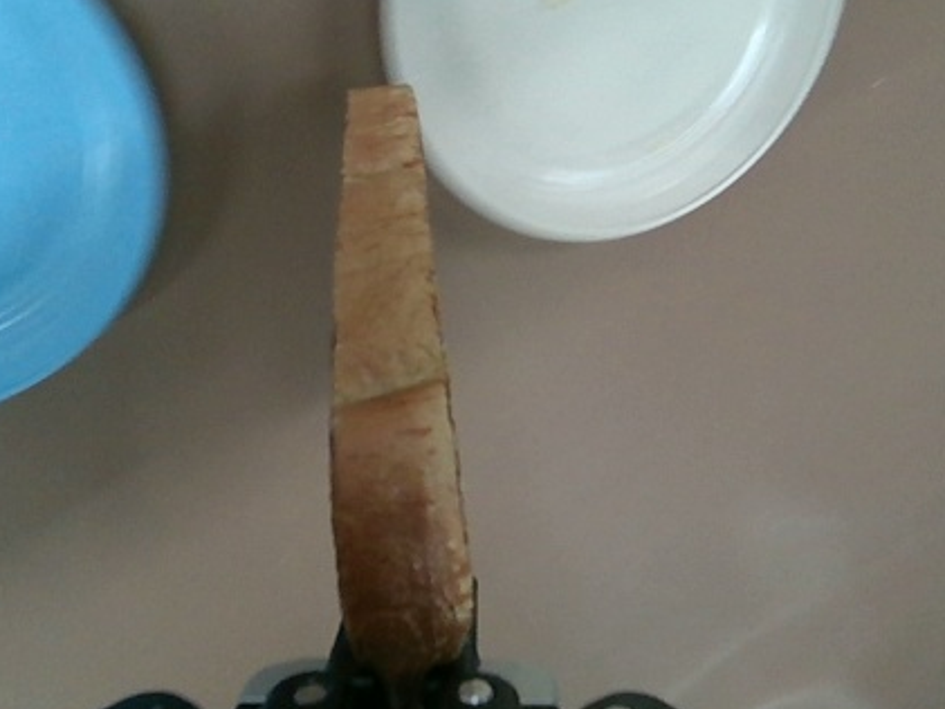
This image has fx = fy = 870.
the bread distance to camera (cm) = 11.3
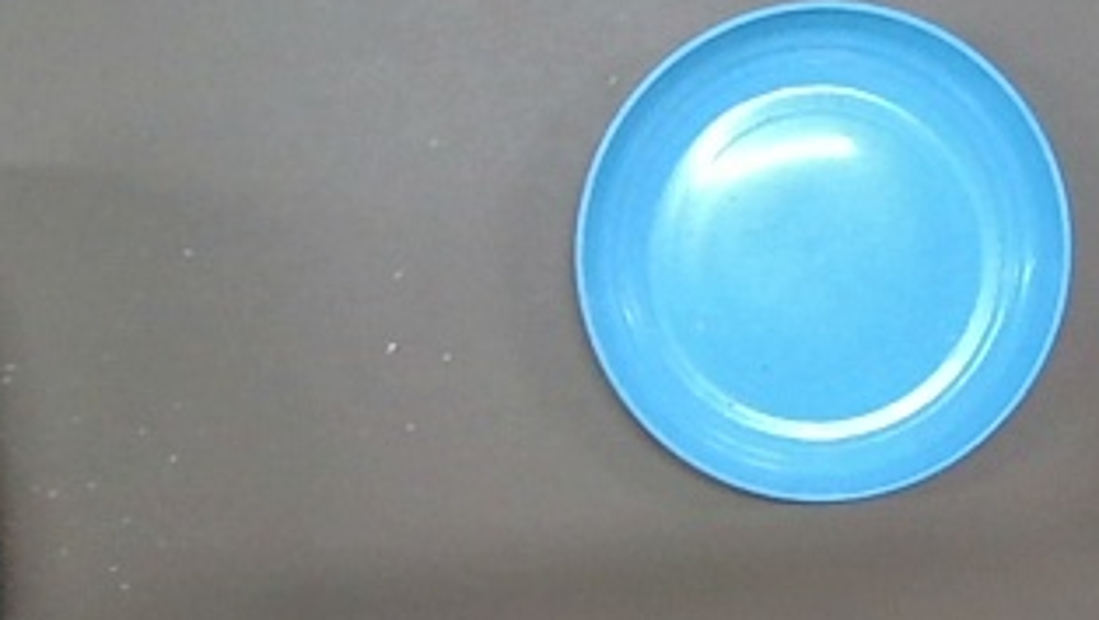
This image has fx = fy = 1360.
the blue plate distance to camera (cm) = 55.4
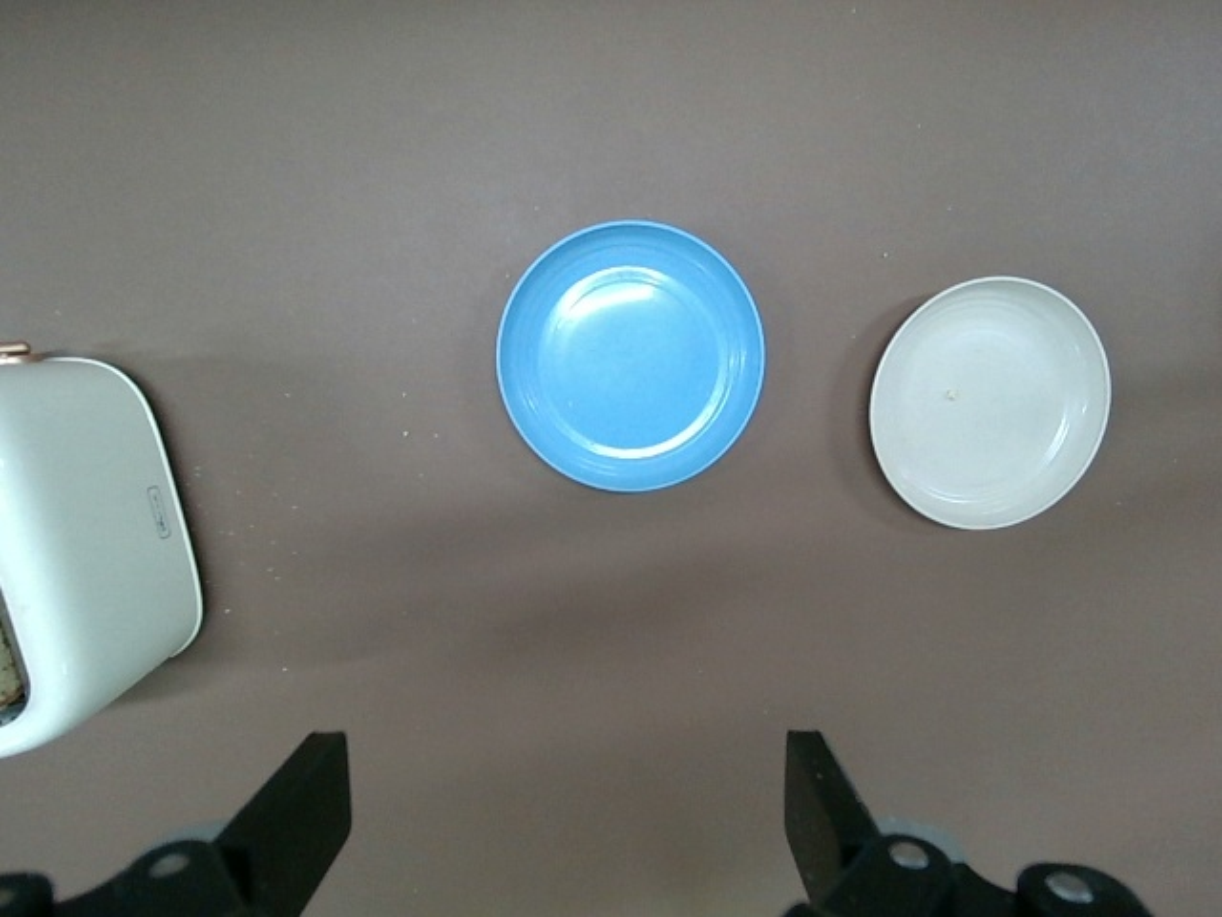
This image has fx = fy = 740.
the blue plate distance to camera (cm) = 55.9
